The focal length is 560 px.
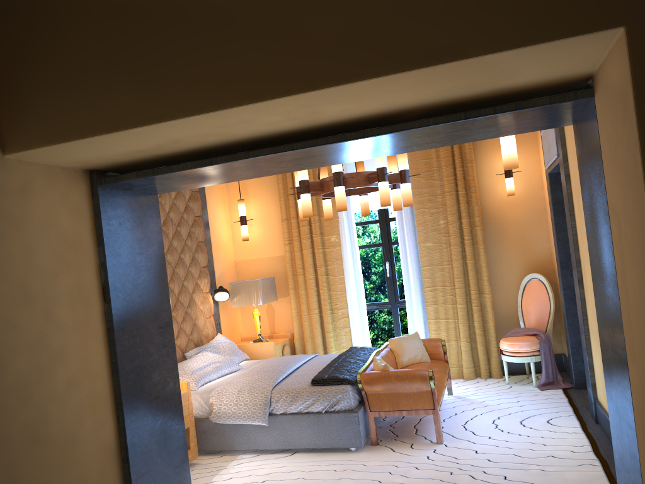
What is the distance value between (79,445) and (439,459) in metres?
2.56

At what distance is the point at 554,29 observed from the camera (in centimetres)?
183

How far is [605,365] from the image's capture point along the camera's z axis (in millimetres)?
2771

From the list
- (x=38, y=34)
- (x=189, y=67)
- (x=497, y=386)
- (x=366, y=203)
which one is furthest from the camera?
(x=497, y=386)

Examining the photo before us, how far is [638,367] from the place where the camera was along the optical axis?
2.13 meters

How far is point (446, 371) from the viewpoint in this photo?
549 cm

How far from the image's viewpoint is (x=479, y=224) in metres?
6.34

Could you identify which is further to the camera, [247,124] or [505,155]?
[505,155]

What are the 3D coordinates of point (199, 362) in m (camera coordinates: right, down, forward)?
(-1.21, 1.07, 5.51)

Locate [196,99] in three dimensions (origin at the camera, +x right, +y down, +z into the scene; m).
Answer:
(-0.49, -0.61, 2.20)

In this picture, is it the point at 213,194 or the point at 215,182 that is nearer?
the point at 215,182

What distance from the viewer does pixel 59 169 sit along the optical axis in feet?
9.13

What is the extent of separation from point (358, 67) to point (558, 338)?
526cm

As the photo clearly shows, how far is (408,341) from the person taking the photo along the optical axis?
5.75m

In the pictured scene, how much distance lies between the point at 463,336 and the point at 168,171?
4.49m

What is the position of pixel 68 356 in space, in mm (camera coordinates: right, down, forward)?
(-1225, 496, 2698)

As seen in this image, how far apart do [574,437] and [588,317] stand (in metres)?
0.94

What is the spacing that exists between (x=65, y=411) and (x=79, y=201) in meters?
1.04

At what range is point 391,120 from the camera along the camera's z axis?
2.67 m

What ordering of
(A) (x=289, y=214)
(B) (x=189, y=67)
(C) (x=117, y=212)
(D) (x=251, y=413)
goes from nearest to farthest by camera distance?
(B) (x=189, y=67) → (C) (x=117, y=212) → (D) (x=251, y=413) → (A) (x=289, y=214)

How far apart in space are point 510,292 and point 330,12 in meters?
5.09

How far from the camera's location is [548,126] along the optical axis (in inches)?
111

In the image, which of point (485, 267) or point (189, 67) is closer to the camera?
point (189, 67)
